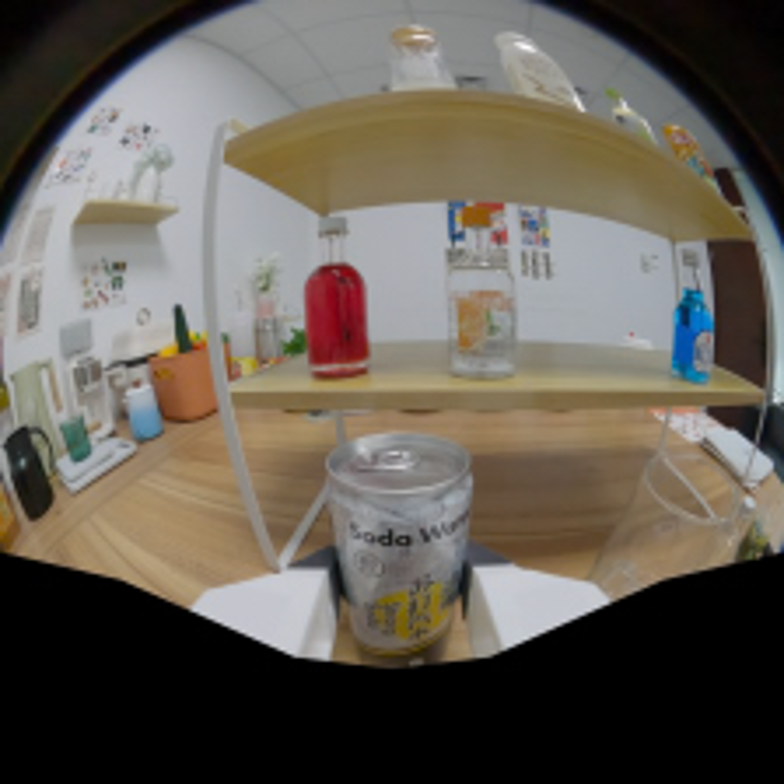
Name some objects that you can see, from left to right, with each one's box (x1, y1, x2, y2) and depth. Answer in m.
orange planter box: [150, 350, 217, 420], 0.537 m
glass jar: [256, 318, 280, 364], 0.601 m
red glass bottle: [304, 217, 371, 378], 0.163 m
clear glass bottle: [448, 206, 518, 378], 0.144 m

